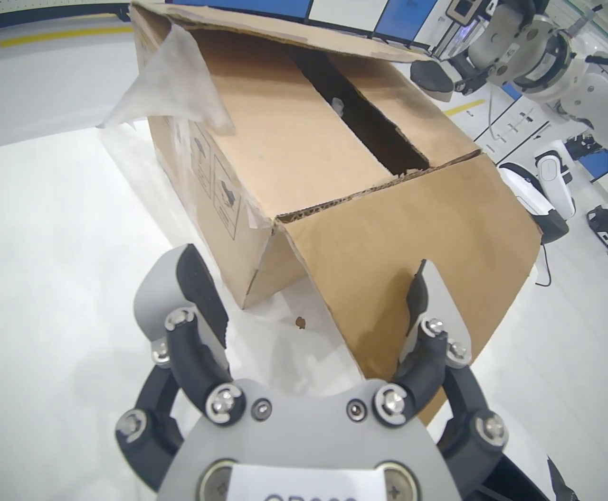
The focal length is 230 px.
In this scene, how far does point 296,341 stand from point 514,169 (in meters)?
2.362

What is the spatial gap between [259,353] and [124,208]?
0.220 meters

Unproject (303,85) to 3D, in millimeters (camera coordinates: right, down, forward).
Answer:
(-5, -131, 175)

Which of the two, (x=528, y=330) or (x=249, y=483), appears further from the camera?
(x=528, y=330)

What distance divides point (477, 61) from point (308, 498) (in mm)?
364

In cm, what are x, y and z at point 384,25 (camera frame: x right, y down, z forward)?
(108.6, -325.7, 305.8)

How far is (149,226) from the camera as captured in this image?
248 millimetres

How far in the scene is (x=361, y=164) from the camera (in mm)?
155

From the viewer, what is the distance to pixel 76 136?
26.2 centimetres

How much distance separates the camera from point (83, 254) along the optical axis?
0.698 feet

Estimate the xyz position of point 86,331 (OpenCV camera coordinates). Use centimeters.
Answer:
(-19.6, 7.1, 18.7)

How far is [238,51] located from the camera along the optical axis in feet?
0.537

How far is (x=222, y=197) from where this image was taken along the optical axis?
0.490 ft

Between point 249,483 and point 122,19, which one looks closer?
point 249,483

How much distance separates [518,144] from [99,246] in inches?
129.23

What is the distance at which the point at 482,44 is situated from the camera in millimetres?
216

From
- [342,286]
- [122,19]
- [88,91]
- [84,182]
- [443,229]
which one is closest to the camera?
[342,286]

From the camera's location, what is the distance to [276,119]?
14.8 centimetres

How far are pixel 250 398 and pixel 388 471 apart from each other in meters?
0.037

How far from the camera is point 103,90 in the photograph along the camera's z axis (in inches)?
41.84

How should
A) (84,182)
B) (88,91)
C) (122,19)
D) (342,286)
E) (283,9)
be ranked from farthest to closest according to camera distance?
(283,9) → (122,19) → (88,91) → (84,182) → (342,286)

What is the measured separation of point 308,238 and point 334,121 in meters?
0.109

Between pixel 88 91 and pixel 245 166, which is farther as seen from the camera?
pixel 88 91
